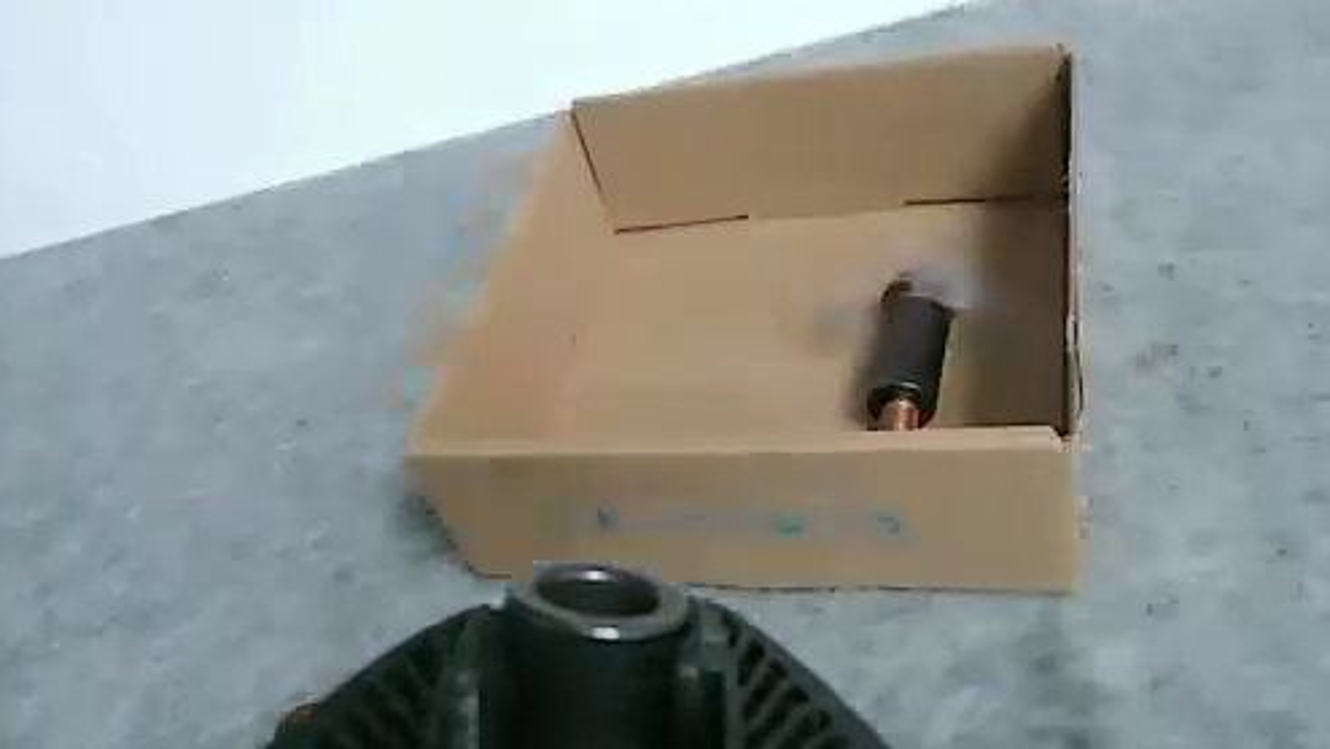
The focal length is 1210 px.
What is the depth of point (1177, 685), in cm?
25.2
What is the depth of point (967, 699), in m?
0.263
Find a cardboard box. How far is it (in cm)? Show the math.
Pixel: (639, 408)
Edge pixels: (469, 317), (1075, 317)
Size in the image = 1075 - 469 = 606 px
Physical size: about 16.5 cm
Depth = focal length * physical size / size in the image = 1210 * 16.5 / 606 = 32.9 cm
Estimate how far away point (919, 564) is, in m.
0.279
